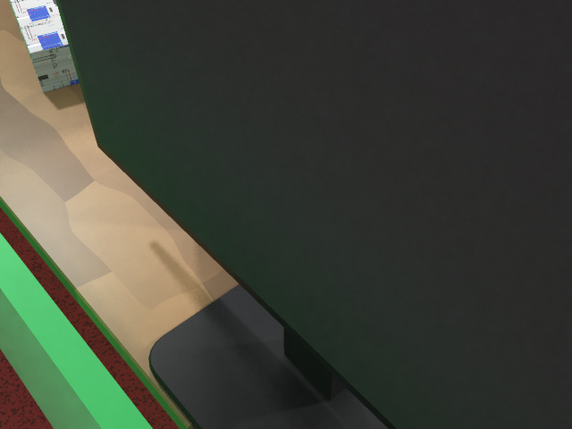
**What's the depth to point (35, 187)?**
Depth: 686 mm.

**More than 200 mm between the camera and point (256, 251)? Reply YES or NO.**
YES

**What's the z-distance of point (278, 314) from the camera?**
It's roughly 472 mm from the lens.

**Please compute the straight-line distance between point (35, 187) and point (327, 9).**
510 mm or so.

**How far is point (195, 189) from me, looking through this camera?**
That's 477 mm.

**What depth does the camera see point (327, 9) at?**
265 mm, roughly.

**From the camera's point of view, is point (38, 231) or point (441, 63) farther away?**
Point (38, 231) sits farther back.

